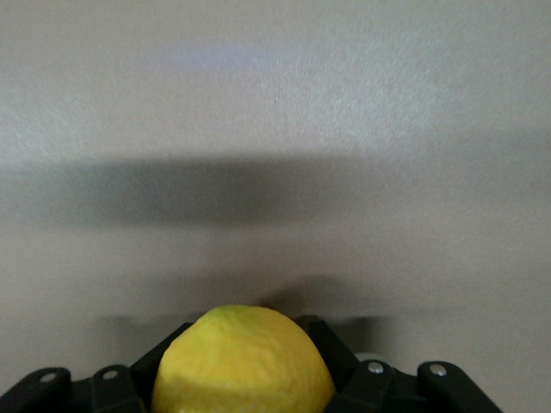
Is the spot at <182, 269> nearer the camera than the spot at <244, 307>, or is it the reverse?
The spot at <244, 307>, by the look of it.

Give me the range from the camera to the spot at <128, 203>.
About 0.144 m from the camera.

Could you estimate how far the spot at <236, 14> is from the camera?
Around 0.127 m.

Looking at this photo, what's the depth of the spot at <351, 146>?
That's 0.135 m.

